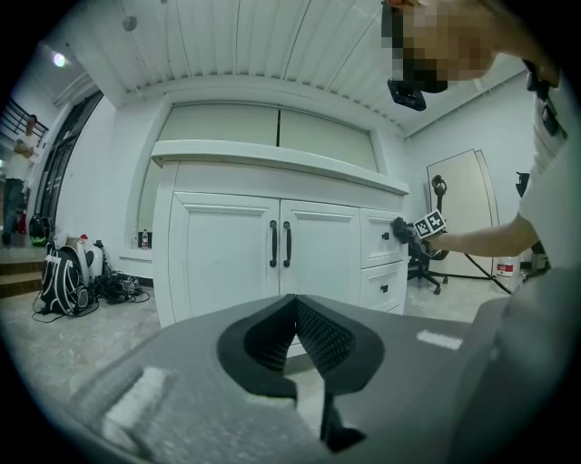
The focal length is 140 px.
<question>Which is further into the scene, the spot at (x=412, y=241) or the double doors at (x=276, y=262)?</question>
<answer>Comparing the spot at (x=412, y=241) with the double doors at (x=276, y=262), the object at greater depth is the spot at (x=412, y=241).</answer>
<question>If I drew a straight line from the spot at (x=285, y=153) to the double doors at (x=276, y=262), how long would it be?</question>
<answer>The real-world distance between the spot at (x=285, y=153) and the double doors at (x=276, y=262) is approximately 29.6 centimetres.</answer>
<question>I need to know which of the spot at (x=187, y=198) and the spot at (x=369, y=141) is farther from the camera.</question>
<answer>Between the spot at (x=187, y=198) and the spot at (x=369, y=141), the more distant from the lens is the spot at (x=369, y=141).</answer>
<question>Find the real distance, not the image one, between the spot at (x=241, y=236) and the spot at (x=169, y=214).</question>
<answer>distance from the spot at (x=241, y=236) to the spot at (x=169, y=214) is roughly 19.6 centimetres</answer>
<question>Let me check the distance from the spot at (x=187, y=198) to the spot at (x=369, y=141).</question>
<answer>Taking depth into account, the spot at (x=187, y=198) and the spot at (x=369, y=141) are 289.0 centimetres apart.</answer>
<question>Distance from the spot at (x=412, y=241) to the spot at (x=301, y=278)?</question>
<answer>The estimated distance from the spot at (x=412, y=241) to the spot at (x=301, y=278) is 48.4 centimetres.</answer>
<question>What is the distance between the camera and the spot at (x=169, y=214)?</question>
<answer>The spot at (x=169, y=214) appears at a camera distance of 27.1 centimetres.</answer>
